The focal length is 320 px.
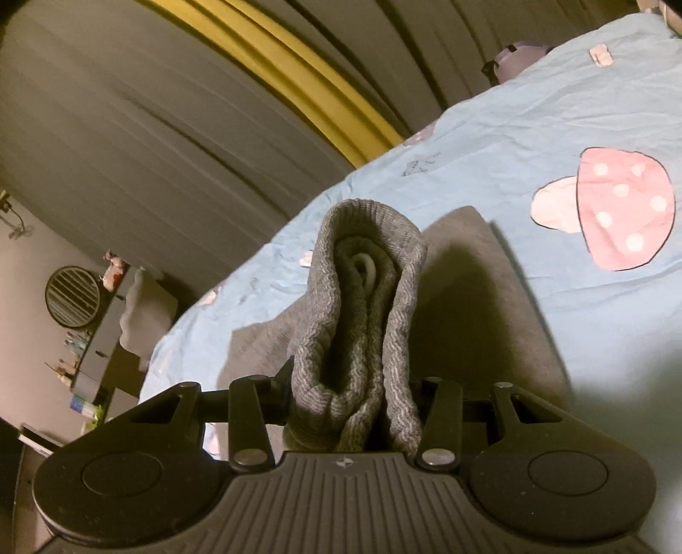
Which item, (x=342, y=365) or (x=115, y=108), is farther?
(x=115, y=108)

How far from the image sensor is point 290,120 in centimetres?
100.2

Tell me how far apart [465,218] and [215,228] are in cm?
137.9

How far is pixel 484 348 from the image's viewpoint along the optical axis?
0.618 ft

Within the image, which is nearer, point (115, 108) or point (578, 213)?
point (578, 213)

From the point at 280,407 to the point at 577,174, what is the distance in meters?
0.29

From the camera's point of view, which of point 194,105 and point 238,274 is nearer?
point 238,274

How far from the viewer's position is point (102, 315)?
1484 millimetres

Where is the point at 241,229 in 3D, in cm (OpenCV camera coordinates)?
(-49.2, -29.1, 139.9)

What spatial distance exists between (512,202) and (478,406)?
0.801 feet

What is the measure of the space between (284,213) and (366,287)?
1282mm

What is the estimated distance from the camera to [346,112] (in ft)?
3.11

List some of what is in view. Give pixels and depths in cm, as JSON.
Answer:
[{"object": "dresser", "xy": [93, 354], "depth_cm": 127.5}]

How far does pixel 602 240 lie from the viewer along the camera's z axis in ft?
0.59

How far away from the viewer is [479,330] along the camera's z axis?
0.20m

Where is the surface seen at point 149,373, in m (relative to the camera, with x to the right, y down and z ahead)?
(-0.603, 0.247, 0.807)

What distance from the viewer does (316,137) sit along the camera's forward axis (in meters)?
1.05

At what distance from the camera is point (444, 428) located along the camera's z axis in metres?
0.07
